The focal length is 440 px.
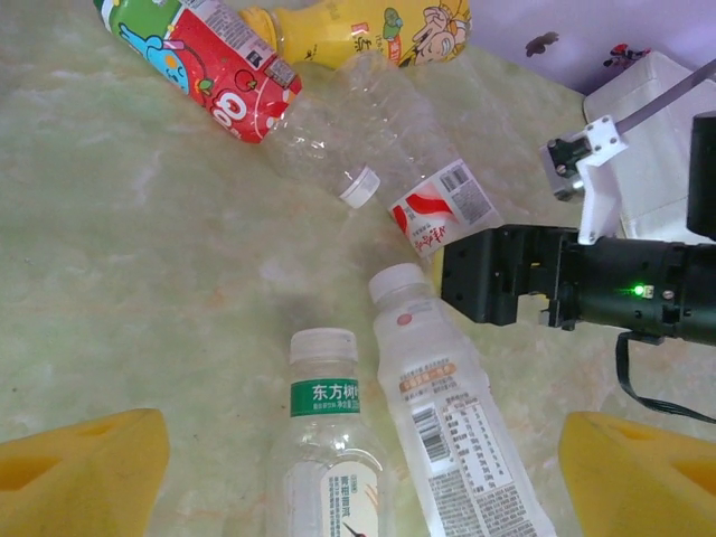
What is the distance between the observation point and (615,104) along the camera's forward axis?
563mm

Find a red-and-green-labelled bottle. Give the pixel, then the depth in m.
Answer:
(213, 55), 0.264 m

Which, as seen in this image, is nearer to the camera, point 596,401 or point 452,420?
point 452,420

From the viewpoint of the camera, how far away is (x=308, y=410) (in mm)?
238

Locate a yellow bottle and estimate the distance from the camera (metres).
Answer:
(369, 29), 0.343 metres

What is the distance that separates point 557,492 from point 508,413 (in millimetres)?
76

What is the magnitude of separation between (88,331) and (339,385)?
0.14 meters

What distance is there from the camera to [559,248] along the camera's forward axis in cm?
25.7

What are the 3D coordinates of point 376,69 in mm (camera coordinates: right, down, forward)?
(14, -150, 331)

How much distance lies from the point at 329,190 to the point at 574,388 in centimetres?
29.2

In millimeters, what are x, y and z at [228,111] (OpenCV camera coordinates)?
(-83, -101, 281)

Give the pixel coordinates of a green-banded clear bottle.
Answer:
[329, 448]

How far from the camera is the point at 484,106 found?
0.49 meters

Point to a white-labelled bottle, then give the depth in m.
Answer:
[460,435], 0.252 m

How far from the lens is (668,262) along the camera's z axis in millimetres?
229

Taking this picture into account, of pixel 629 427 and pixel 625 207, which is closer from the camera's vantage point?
pixel 629 427

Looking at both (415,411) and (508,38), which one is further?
(508,38)

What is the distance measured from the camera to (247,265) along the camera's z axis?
0.957 feet

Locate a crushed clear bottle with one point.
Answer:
[420,179]

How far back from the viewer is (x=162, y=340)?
9.90 inches

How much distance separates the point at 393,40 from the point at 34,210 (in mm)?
283

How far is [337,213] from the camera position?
342 millimetres
